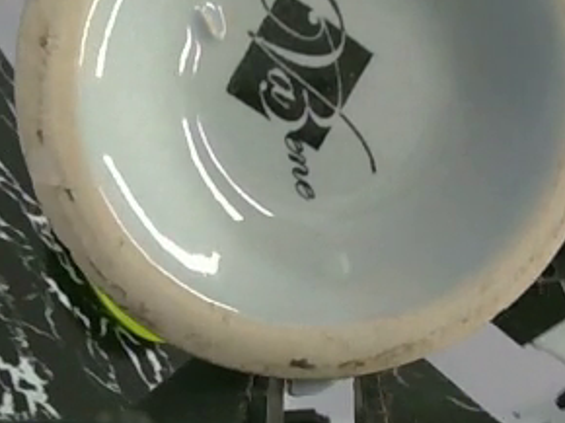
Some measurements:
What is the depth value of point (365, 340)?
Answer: 8.7 centimeters
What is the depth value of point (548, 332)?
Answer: 40.3 centimeters
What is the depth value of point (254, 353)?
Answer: 8.9 centimeters
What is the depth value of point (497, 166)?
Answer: 8.2 centimeters
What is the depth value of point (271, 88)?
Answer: 8.5 centimeters
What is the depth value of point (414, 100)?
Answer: 8.5 centimeters
